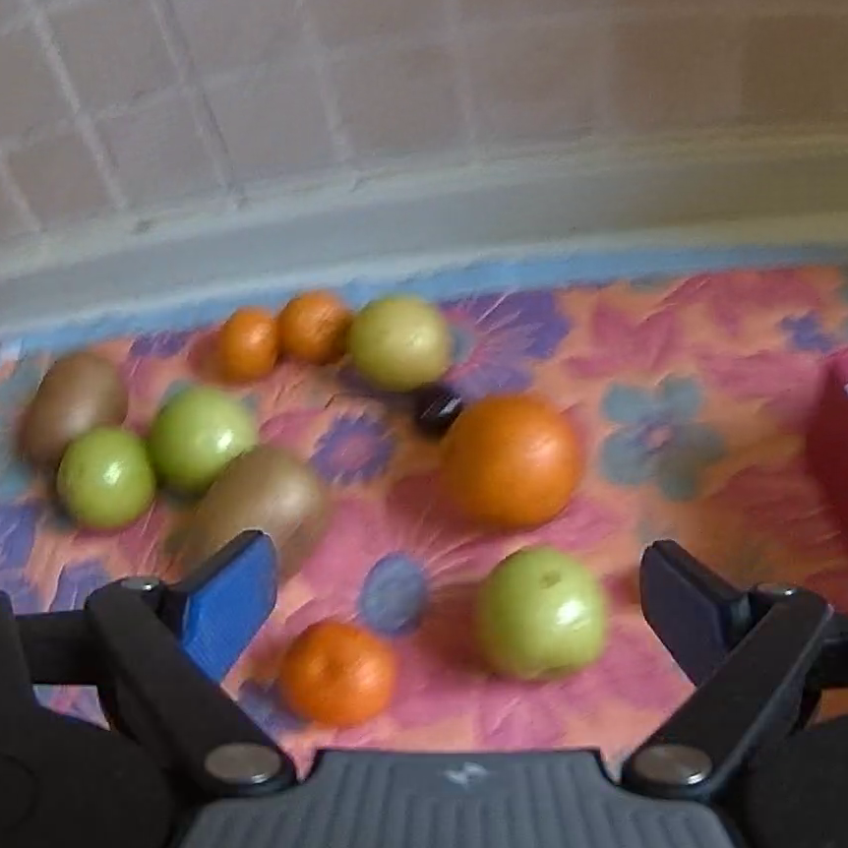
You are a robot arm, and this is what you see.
> If the gripper drifted off the green fruit seen at (543,605) and ended up over the yellow-green fruit seen at (400,338), which way did it drift, left or right? Return JSON.
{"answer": "left"}
> In which direction, rightward or leftward from the camera, would a sideways sweep of the green fruit seen at (543,605) bring it into contact with the yellow-green fruit seen at (400,338)? Return JSON.
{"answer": "leftward"}
